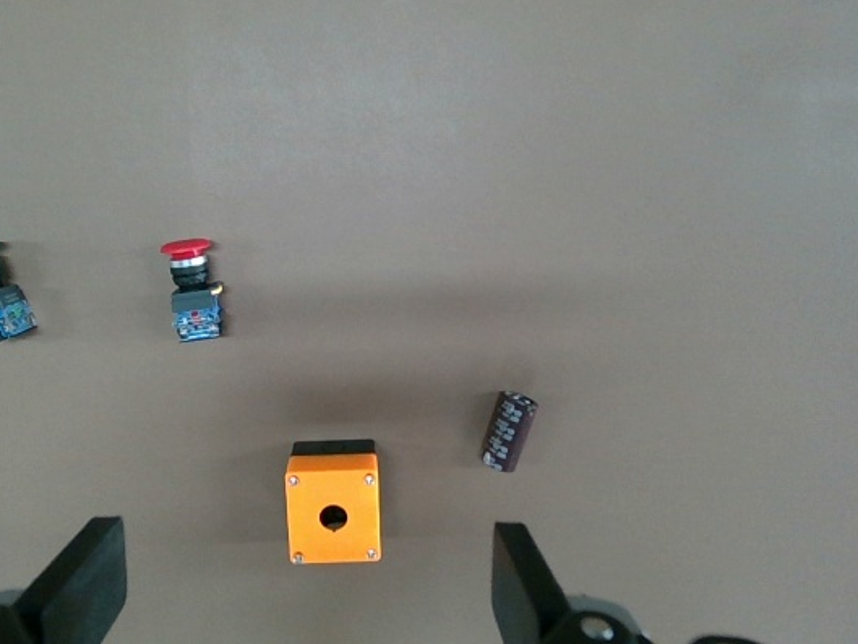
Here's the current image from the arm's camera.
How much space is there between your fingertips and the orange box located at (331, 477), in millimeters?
Distance is 328 mm.
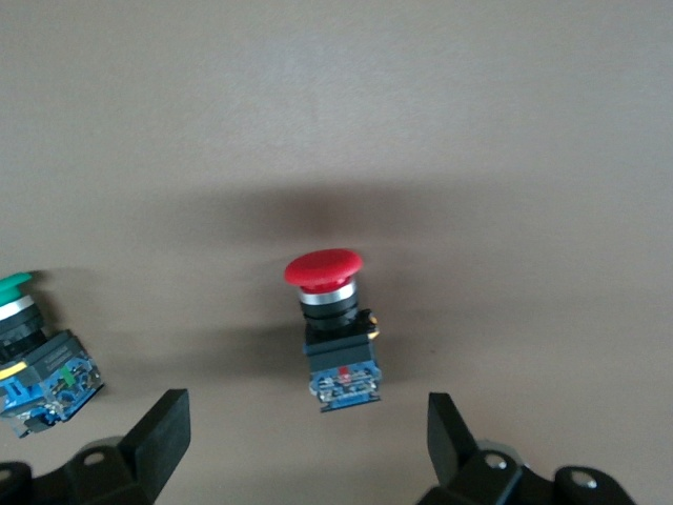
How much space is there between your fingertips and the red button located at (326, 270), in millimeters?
Distance is 61 mm.
